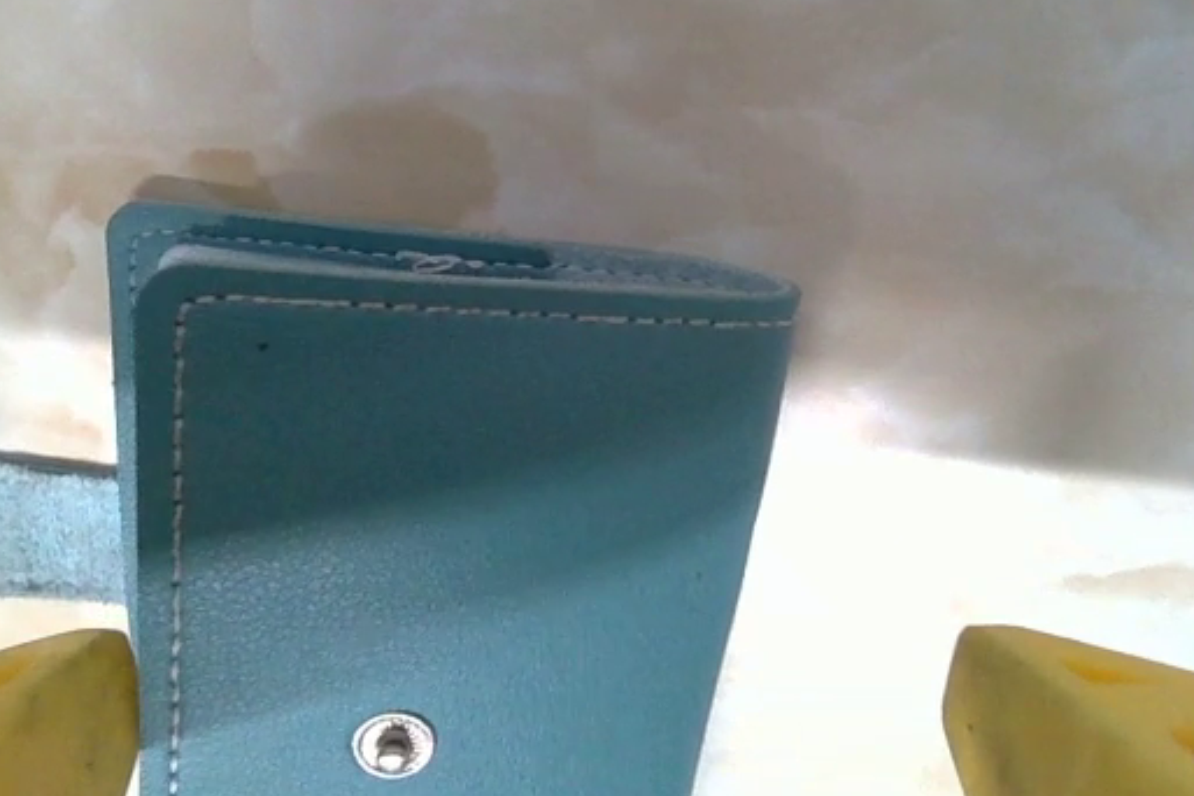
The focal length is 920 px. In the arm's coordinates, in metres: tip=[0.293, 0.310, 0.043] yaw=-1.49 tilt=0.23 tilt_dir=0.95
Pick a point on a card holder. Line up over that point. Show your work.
Card holder: at (443, 473)
Going straight down, the gripper lands at: (559, 619)
Error right in the picture ≈ -0.012 m
Error up in the picture ≈ 0.019 m
Picture right, in the arm's axes = (cos(yaw), sin(yaw)) = (cos(-1.49), sin(-1.49)) = (0.081, -0.997)
Picture up, in the arm's axes = (-sin(yaw), cos(yaw)) = (0.997, 0.081)
Move = error right * picture right + error up * picture up = -0.012 * (0.081, -0.997) + 0.019 * (0.997, 0.081) = (0.018, 0.014) m
Target = tip + move = (0.293, 0.310) + (0.018, 0.014) = (0.311, 0.324) m
Distance to move = sqrt(0.018^2 + 0.014^2) = 0.023 m
Already lined up (within 0.02 m)? 0.023 >= 0.02, so no
